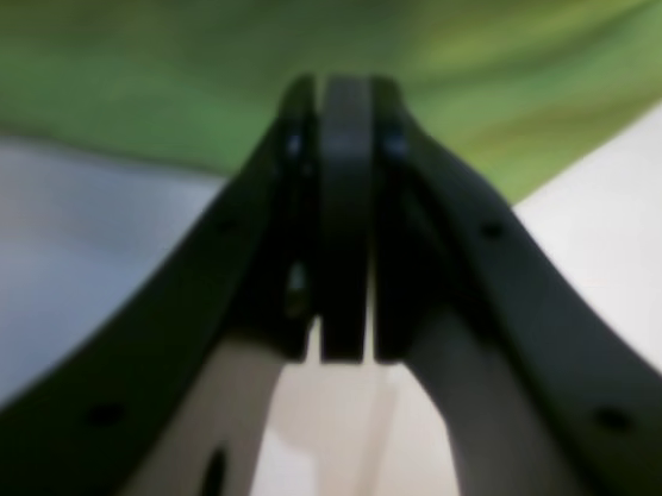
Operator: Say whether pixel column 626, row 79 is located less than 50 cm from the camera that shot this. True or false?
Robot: true
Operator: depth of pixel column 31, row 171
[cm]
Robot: 23.5
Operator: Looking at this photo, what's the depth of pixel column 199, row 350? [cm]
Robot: 6.6
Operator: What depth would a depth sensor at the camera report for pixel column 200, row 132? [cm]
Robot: 22.1
